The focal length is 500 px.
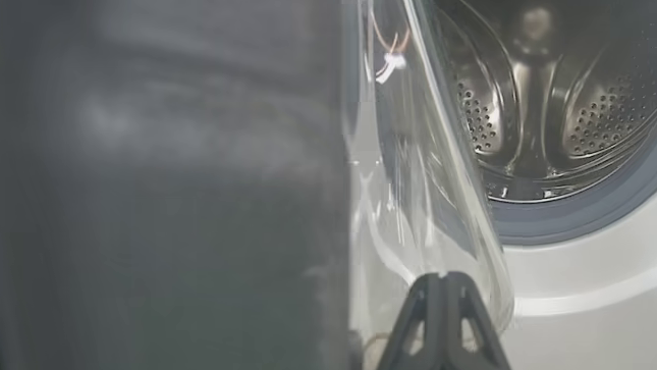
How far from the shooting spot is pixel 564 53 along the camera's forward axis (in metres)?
0.681

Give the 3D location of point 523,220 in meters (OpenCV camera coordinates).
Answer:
(0.193, 0.035, 0.476)

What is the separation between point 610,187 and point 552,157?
331mm

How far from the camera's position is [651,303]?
42.8 centimetres

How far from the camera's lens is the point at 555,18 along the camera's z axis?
671 millimetres

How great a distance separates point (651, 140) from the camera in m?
0.394

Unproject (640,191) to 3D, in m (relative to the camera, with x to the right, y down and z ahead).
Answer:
(0.281, 0.003, 0.409)

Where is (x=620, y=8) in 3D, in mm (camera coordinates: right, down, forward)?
(388, -243, 625)

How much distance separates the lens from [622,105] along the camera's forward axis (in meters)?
0.665

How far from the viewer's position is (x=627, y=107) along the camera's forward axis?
66.0 centimetres

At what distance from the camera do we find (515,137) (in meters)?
0.759

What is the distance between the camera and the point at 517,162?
770 mm

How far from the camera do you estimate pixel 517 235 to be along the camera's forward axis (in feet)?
1.578
